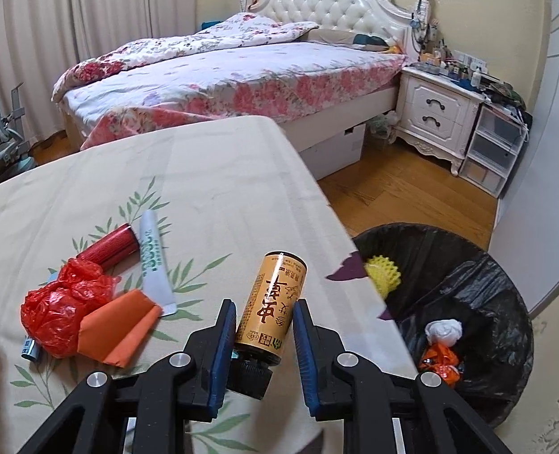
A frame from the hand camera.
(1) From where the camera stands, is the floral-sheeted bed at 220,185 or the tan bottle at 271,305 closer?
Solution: the tan bottle
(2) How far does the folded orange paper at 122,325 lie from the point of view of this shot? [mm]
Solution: 142 mm
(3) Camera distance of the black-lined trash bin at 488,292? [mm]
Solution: 273 mm
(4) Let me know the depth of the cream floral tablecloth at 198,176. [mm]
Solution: 282 mm
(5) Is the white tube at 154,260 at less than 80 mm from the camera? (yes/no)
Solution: no
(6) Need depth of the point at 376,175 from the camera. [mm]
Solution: 1441 mm
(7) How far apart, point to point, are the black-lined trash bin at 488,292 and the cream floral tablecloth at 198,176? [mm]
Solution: 381 mm
